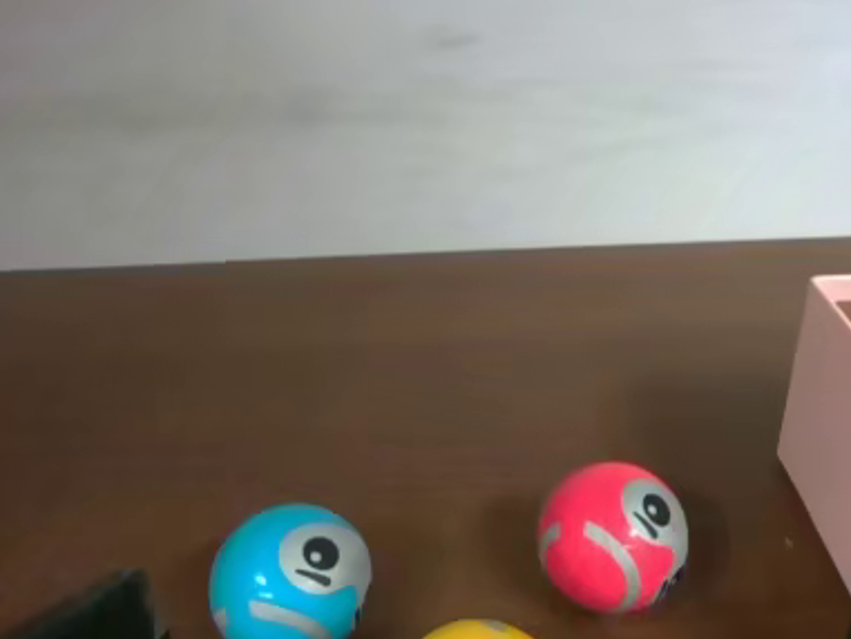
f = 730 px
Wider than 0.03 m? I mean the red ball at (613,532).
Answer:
Yes.
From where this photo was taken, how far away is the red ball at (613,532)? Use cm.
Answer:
26.8 cm.
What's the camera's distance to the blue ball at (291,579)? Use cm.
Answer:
25.0 cm.
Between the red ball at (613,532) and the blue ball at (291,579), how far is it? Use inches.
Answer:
4.6 in.
